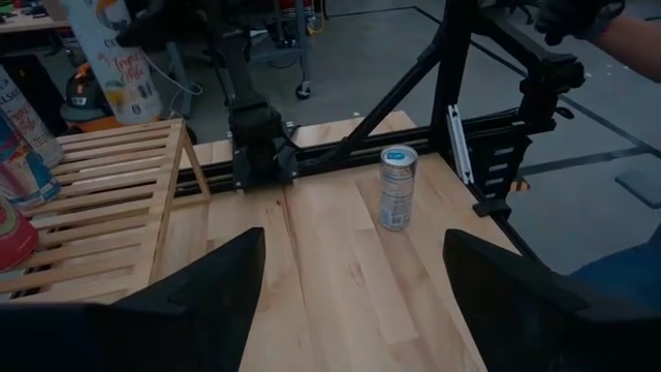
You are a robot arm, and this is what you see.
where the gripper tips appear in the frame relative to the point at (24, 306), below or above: above
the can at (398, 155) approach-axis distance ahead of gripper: 37 cm
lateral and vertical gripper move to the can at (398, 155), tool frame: 8 cm to the right and 6 cm down
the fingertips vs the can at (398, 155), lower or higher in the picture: lower
